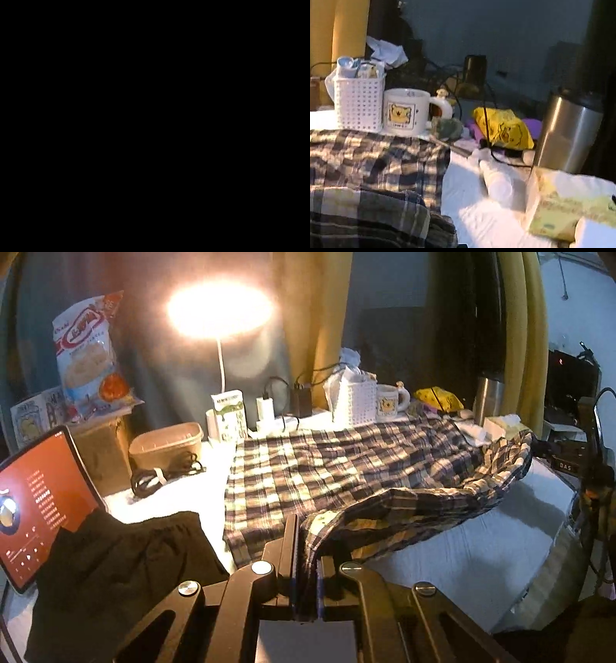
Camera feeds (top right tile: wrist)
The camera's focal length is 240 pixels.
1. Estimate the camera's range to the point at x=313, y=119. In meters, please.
0.471 meters
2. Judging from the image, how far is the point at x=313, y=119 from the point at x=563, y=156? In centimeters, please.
49.8 centimeters
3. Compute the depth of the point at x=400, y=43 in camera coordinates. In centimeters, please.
55.8 centimeters
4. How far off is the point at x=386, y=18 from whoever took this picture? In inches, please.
20.9 inches
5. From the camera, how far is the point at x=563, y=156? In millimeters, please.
332 millimeters
